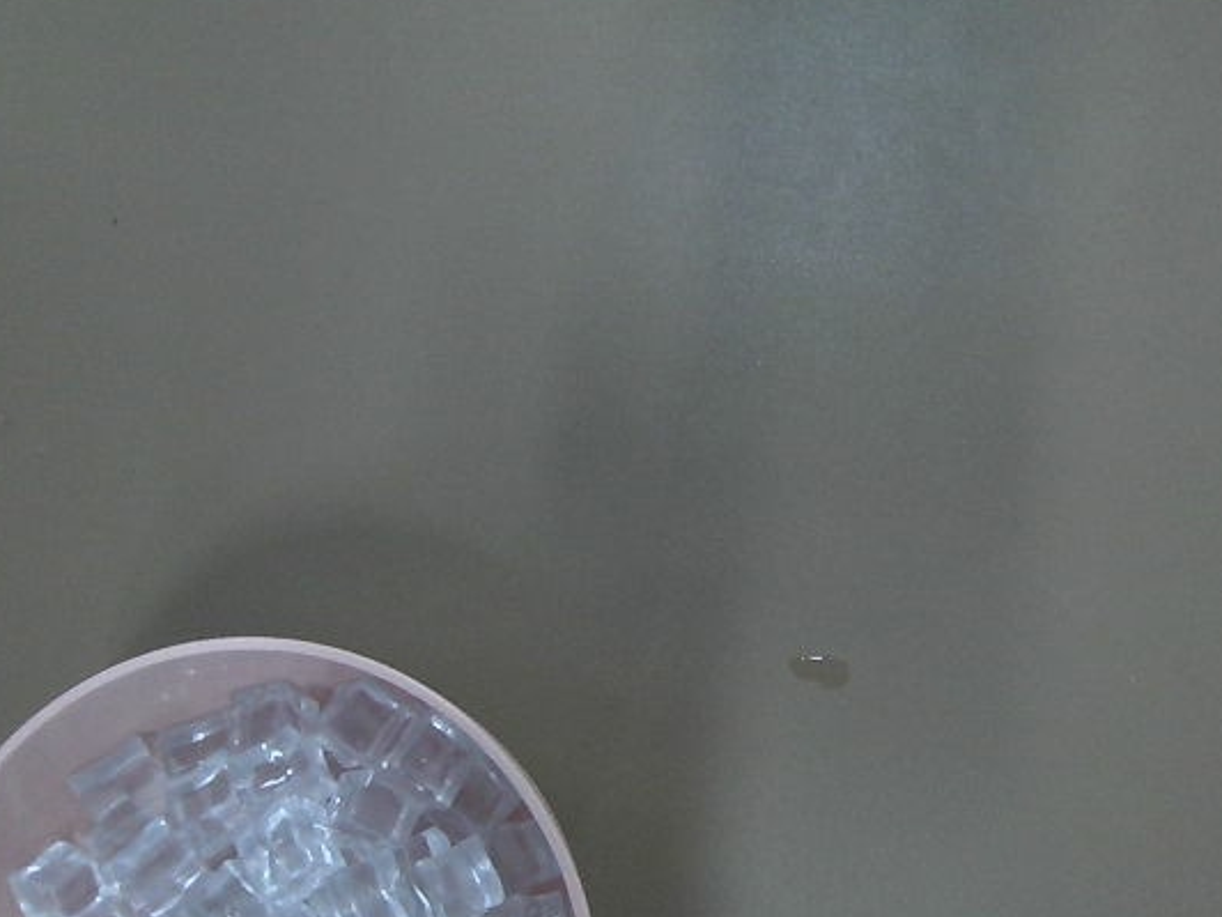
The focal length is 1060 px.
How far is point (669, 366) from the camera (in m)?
0.402
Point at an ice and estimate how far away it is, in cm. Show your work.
Pixel: (125, 775)
Endpoints: (86, 810), (156, 766)
Size in the image = sqrt((156 - 86)^2 + (810 - 766)^2) = 83 px
True size ≈ 2.5 cm
Distance = focal length * true size / size in the image = 1060 * 2.5 / 83 = 31.9 cm
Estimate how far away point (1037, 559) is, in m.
0.387
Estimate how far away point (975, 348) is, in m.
0.395
